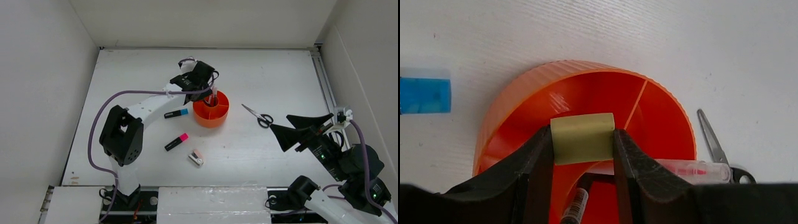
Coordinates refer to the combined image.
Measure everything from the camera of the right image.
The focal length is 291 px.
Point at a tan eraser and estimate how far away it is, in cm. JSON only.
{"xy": [582, 137], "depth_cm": 14.0}
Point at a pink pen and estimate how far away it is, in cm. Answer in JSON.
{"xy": [695, 171], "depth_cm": 12.4}
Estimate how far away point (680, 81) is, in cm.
30.1
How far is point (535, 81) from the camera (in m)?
0.175
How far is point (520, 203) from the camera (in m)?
0.081
